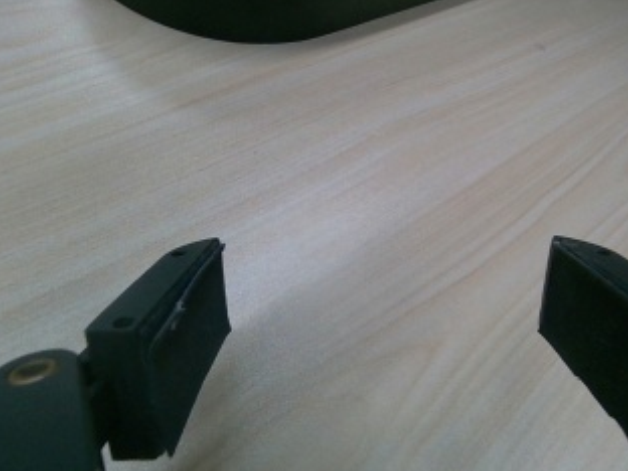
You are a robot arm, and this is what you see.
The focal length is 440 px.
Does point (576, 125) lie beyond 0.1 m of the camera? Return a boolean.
true
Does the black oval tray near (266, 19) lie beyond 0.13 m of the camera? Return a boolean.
true
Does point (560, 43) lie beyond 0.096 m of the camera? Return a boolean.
true
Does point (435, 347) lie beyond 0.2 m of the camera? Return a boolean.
false
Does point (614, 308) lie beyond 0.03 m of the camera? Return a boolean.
true
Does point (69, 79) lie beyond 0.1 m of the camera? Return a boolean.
true
